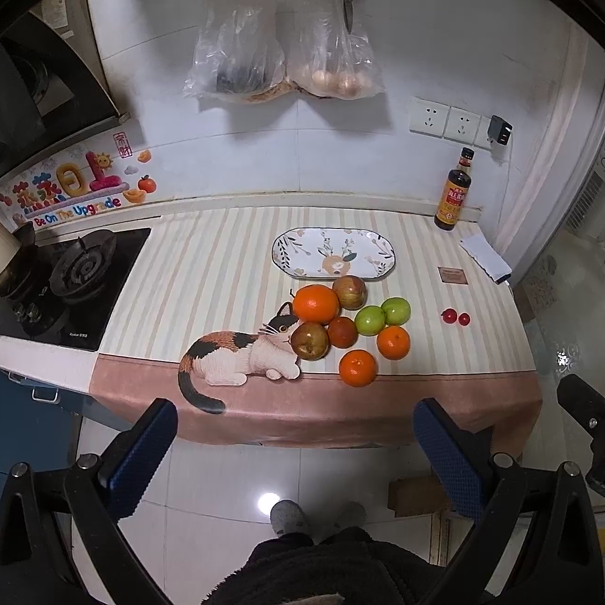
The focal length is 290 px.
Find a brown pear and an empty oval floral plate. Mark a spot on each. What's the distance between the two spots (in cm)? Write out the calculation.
Brown pear: at (310, 341), depth ≈ 47.4 cm
Empty oval floral plate: at (333, 252), depth ≈ 64.2 cm
Gap in the image plane ≈ 19.8 cm
Depth gap = 64.2 - 47.4 = 16.8 cm
Distance = sqrt(gap in the image plane^2 + depth gap^2) = sqrt(19.8^2 + 16.8^2) = 26.0 cm
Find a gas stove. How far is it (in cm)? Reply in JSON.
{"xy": [74, 279], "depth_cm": 62.4}
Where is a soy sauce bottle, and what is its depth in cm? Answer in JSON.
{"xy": [454, 193], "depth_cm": 59.3}
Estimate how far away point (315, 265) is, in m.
0.622
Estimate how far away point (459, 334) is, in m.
0.523
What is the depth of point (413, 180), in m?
0.653
